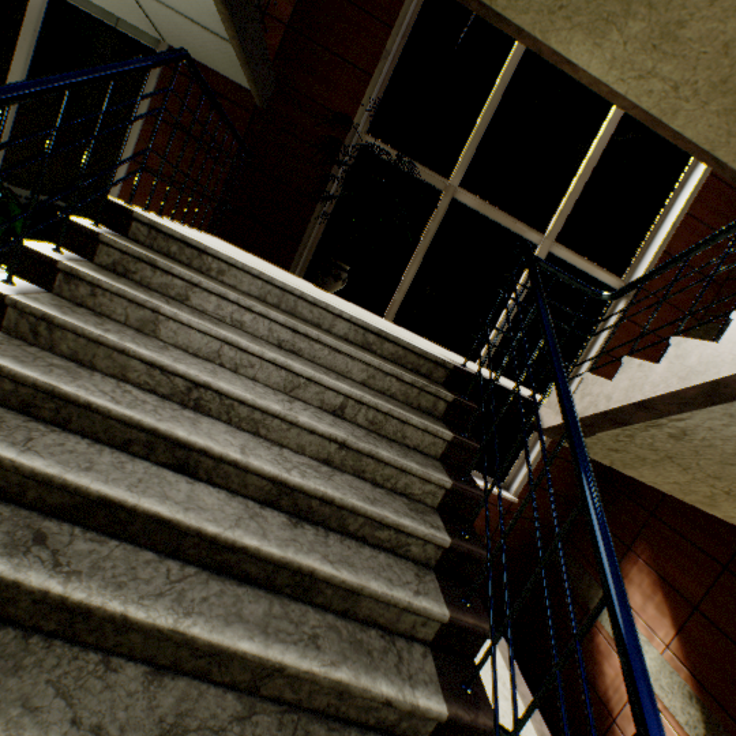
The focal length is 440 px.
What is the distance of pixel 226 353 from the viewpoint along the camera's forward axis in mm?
2367

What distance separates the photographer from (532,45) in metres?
4.87

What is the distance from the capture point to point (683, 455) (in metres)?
2.85

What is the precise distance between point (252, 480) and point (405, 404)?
1189mm

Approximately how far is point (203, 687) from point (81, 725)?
35 centimetres

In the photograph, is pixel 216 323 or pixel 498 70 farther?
pixel 498 70

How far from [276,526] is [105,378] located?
1043 mm

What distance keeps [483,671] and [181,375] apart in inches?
226

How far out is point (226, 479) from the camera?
190cm

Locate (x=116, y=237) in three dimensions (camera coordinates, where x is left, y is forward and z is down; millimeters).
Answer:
(1436, 2541, -735)

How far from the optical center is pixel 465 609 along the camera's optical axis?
1.86m

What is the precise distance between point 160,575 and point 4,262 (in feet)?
17.4

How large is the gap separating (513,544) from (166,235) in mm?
5847

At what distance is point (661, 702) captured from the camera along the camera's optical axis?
406 cm

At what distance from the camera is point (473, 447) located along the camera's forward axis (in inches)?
101

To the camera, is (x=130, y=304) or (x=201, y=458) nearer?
(x=201, y=458)

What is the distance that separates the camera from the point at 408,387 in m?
2.79

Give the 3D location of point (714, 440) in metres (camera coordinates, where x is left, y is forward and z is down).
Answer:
(-2.06, 2.56, 0.44)

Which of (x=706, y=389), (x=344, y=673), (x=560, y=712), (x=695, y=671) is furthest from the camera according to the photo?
(x=695, y=671)

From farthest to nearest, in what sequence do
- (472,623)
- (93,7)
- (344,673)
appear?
(93,7)
(472,623)
(344,673)

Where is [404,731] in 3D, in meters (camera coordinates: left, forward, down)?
(-0.13, 1.53, 1.34)

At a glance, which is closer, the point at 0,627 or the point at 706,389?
the point at 0,627

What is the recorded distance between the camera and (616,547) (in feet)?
17.4
